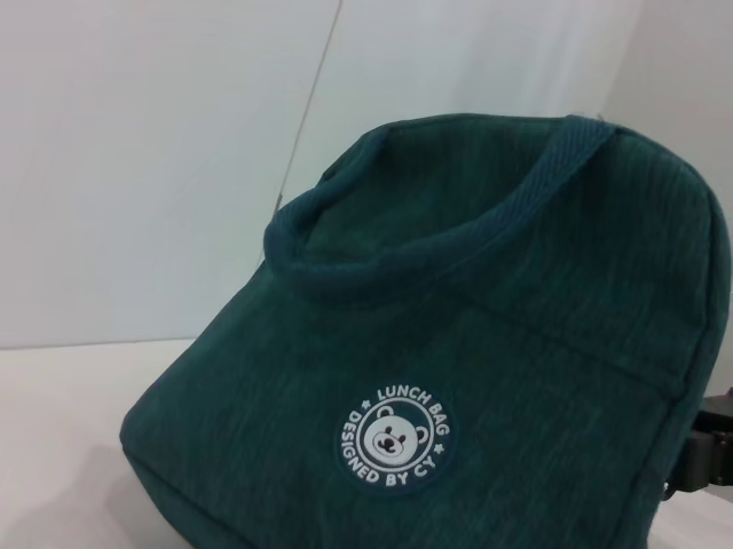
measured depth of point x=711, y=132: 1350 mm.
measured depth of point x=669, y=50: 1361 mm.
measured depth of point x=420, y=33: 730 mm.
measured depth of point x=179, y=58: 483 mm.
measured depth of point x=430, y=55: 762 mm.
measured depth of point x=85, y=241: 477 mm.
